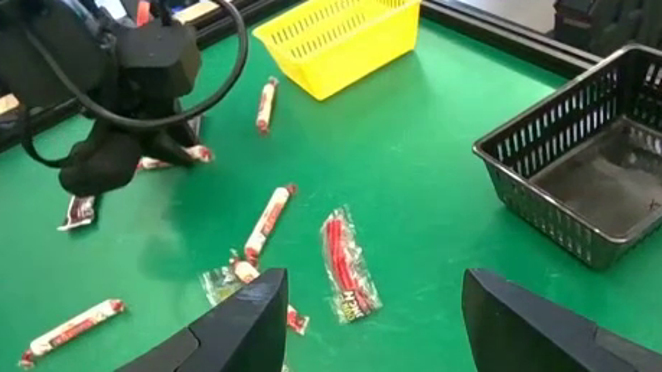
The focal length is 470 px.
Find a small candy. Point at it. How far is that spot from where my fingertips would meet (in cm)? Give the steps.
Where the fingertips would meet: pixel (389, 295), depth ≈ 10.9 cm
Small candy: pixel (111, 307), depth ≈ 34.7 cm
Ahead = object depth − fingertip depth = 34.7 − 10.9 = 23.8 cm
Right of the fingertips ≈ -18.4 cm
Down from the fingertips ≈ 5.1 cm
Total distance = √(ahead² + right² + down²) = √(23.8² + (-18.4)² + 5.1²) = 30.5 cm
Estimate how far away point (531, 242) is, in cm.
30.8
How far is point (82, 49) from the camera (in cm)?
28.1
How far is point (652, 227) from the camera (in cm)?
25.2
